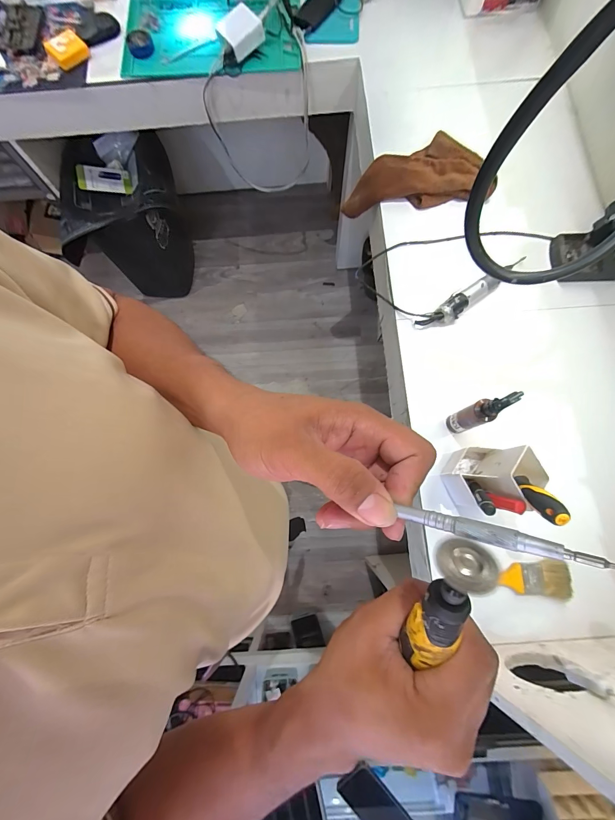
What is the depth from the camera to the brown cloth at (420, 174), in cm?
73.6
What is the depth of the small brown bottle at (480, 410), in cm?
53.8
